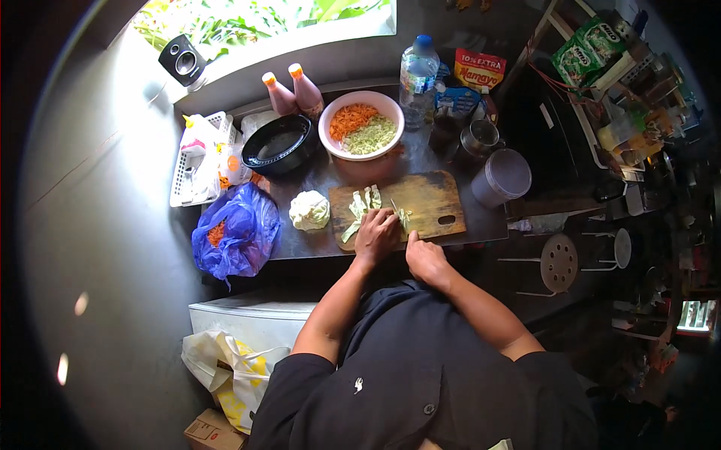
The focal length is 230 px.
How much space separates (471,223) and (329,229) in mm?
393

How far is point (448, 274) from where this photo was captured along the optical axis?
427 mm

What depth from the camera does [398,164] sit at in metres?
0.625

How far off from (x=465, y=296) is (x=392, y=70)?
24.05 inches

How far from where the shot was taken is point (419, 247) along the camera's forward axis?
50.7 cm

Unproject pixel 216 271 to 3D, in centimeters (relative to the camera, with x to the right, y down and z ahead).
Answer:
(-42.6, 11.8, 50.5)

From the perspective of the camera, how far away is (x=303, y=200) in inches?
22.34

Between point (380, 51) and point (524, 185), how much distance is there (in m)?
0.519

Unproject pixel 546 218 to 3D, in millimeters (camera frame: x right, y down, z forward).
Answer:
(854, -47, 915)

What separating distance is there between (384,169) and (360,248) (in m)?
0.226

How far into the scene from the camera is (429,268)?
1.468ft

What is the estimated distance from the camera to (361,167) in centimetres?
62.2

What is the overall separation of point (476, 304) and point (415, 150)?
456 millimetres

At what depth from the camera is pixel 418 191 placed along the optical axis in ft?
1.991

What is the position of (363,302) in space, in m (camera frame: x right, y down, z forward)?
(-0.027, 0.170, 0.508)

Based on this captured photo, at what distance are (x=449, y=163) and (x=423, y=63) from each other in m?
0.297

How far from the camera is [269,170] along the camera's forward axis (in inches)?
24.83

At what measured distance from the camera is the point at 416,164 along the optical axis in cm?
62.4
